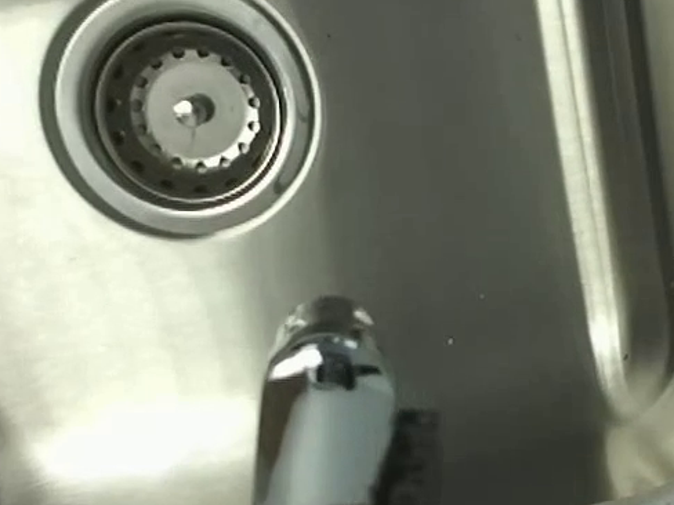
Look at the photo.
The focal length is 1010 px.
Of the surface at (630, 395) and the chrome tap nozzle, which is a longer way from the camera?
Farther: the surface at (630, 395)
